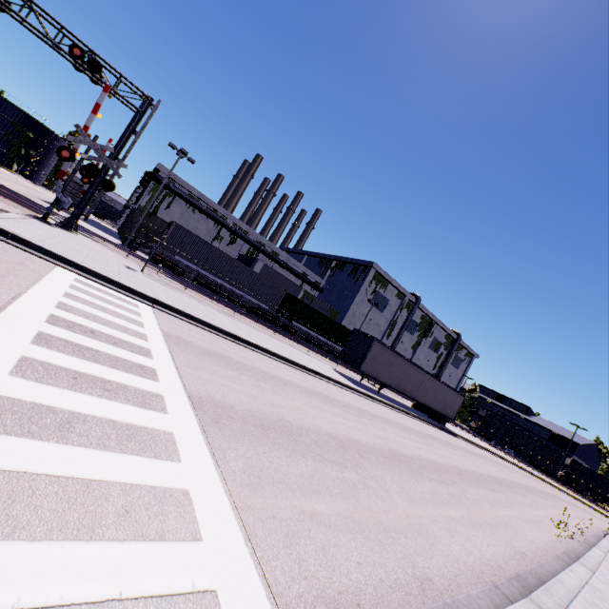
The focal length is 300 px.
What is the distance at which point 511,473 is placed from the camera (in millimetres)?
24203

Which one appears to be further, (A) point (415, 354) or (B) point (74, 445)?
(A) point (415, 354)

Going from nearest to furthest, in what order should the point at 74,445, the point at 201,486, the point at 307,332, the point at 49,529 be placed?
the point at 49,529, the point at 74,445, the point at 201,486, the point at 307,332

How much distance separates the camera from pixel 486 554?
5852 millimetres

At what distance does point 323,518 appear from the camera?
159 inches

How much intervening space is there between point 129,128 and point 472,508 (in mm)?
23067

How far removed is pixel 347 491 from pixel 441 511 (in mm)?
3118

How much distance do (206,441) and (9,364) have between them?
2.52 meters

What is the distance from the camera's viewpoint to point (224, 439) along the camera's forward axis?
15.2 ft

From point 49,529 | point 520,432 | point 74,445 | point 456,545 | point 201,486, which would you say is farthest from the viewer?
point 520,432

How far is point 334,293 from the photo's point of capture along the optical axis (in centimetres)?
5194

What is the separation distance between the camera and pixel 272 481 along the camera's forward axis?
13.8 feet

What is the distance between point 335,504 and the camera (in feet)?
14.9

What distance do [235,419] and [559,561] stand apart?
359 inches

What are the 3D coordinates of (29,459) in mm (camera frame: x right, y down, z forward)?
(-2303, 1297, 2555)

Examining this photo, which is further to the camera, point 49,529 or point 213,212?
point 213,212

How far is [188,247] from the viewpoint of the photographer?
85.5ft

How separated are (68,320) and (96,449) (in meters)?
3.80

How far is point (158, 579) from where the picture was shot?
2193mm

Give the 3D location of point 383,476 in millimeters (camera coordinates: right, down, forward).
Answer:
(1786, 3907, 6926)

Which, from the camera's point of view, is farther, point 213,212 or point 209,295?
point 213,212

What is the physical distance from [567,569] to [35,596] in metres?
9.71

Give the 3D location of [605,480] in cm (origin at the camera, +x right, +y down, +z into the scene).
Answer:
(4448, 2593, 4497)
